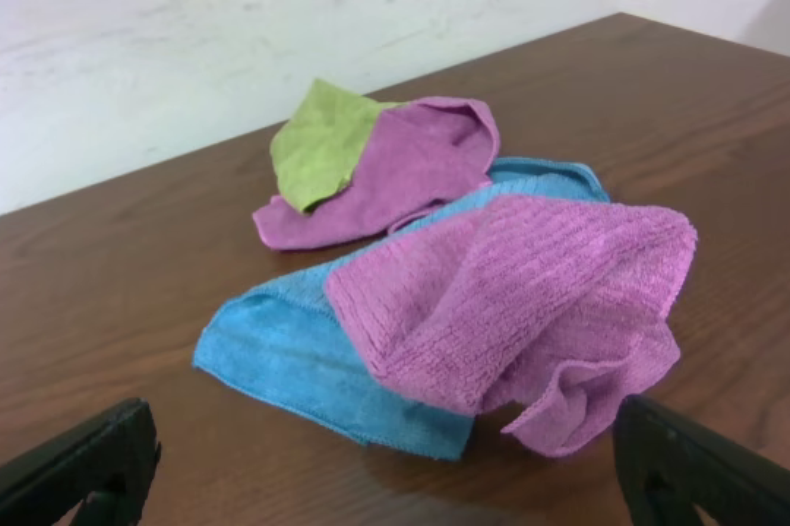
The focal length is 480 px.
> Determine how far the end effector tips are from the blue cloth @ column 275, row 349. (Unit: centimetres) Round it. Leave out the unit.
22
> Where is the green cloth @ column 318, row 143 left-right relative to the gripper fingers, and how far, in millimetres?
left: 58
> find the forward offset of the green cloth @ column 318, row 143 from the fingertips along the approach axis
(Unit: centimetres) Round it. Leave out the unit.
38
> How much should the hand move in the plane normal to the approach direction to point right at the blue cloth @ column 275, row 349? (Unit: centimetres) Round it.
left: 7, then down: 11
